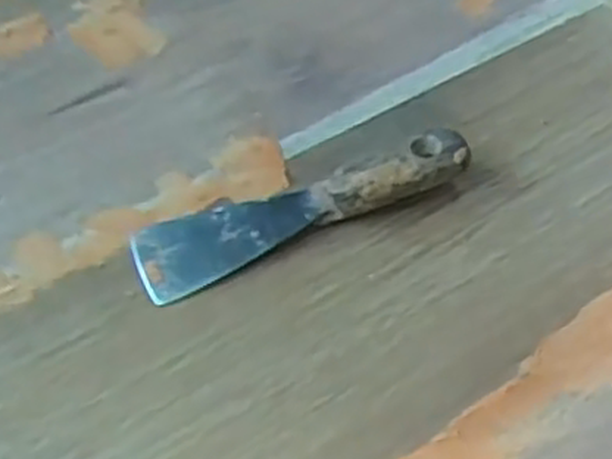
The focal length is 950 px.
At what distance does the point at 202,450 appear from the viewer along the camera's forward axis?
388 mm

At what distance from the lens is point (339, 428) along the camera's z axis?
1.279ft

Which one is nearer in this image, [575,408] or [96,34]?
[575,408]

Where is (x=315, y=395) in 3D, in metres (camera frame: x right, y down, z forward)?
(0.004, 0.070, 0.399)

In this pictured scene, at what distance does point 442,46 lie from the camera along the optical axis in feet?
1.845

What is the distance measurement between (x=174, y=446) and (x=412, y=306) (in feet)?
0.404

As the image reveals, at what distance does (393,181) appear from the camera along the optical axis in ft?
1.489

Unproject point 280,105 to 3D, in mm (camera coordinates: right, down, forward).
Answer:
(-13, -66, 520)

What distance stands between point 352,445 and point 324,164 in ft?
0.526

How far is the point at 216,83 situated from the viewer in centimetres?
53.4

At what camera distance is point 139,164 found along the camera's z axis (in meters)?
0.497

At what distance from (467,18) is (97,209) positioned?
0.249 m

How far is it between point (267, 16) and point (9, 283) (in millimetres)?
222

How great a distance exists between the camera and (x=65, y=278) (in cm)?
44.8

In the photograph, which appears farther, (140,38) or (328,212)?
(140,38)

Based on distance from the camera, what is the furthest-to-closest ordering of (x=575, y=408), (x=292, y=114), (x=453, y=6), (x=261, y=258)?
1. (x=453, y=6)
2. (x=292, y=114)
3. (x=261, y=258)
4. (x=575, y=408)

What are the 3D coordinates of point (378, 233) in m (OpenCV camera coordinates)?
(0.035, 0.002, 0.458)

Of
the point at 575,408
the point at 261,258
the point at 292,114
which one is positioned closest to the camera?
the point at 575,408

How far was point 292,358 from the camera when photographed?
41.4 centimetres

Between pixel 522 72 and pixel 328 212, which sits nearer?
pixel 328 212

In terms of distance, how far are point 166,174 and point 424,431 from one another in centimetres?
19.4

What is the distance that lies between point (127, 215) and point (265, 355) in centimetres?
10.7

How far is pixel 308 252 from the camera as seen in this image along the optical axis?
1.479ft
